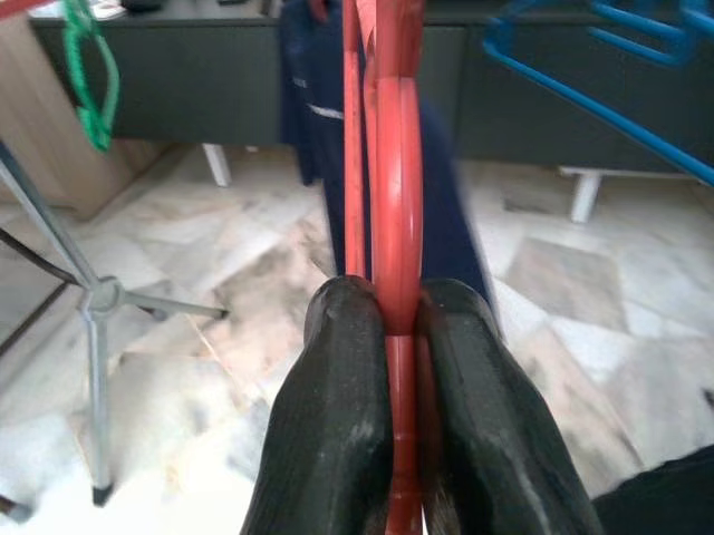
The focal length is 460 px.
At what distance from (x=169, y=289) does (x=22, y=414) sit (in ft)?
1.27

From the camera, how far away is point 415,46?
0.08 metres

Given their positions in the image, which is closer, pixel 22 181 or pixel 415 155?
pixel 415 155

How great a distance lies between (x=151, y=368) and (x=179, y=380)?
79 mm

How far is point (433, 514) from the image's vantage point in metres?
0.07

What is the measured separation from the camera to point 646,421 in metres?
0.84

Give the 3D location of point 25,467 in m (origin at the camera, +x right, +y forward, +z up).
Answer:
(-0.627, 0.842, -0.375)

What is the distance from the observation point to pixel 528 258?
1.16m

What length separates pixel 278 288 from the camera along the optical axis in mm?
1123

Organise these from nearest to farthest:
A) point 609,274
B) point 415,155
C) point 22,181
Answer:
point 415,155 < point 22,181 < point 609,274

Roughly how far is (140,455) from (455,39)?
1017mm

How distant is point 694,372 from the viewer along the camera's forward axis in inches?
35.86

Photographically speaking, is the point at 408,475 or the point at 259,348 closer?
the point at 408,475

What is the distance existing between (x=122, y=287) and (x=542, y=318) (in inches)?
33.89

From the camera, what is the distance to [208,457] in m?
0.84

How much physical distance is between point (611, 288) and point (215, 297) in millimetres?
949

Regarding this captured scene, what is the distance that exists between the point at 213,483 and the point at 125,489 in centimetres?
15.7

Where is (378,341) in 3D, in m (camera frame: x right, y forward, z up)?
(0.002, 0.069, -0.011)

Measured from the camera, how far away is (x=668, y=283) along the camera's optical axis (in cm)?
107.2

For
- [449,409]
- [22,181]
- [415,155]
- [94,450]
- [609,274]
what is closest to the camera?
[449,409]

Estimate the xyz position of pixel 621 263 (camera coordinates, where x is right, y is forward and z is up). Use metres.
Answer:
(0.642, 1.122, 0.006)

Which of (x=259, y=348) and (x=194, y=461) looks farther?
(x=259, y=348)

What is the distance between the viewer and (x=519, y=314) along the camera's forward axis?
1032 millimetres
